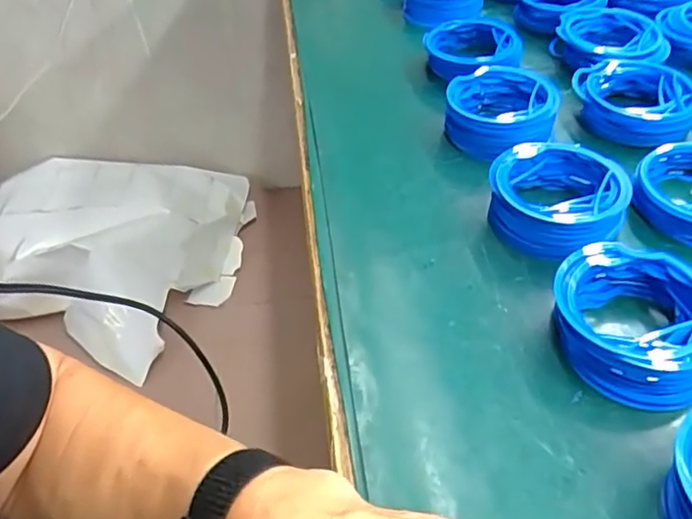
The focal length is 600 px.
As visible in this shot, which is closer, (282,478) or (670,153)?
(282,478)

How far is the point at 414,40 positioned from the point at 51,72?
110.9 centimetres

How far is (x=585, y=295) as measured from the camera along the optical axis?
41.0 cm

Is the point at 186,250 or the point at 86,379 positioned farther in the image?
the point at 186,250

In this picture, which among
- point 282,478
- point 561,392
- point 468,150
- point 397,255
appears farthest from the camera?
point 468,150

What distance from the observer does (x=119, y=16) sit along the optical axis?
139.6 centimetres

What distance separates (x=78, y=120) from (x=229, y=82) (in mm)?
399

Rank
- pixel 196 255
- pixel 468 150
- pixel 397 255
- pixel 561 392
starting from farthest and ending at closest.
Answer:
pixel 196 255 > pixel 468 150 > pixel 397 255 > pixel 561 392

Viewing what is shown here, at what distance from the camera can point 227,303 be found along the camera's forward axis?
1446mm

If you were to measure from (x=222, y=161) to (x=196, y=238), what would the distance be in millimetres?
358

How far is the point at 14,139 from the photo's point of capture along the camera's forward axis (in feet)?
5.001

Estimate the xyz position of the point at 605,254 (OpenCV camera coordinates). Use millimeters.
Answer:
(175, -3, 402)

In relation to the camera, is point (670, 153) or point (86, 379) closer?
point (86, 379)

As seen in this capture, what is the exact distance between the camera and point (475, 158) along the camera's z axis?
1.738 feet

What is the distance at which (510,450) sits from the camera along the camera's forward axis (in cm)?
34.4

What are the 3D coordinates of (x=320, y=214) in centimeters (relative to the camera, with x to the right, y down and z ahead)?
(-2.1, -3.7, 49.6)

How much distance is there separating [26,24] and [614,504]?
1570 mm

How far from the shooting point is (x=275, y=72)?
1475 millimetres

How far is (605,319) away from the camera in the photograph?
0.411 m

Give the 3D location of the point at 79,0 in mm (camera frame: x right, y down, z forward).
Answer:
(-604, -588, 1377)

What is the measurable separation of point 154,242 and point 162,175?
0.257m

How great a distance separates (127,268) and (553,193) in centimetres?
108.7

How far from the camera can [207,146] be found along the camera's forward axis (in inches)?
64.57
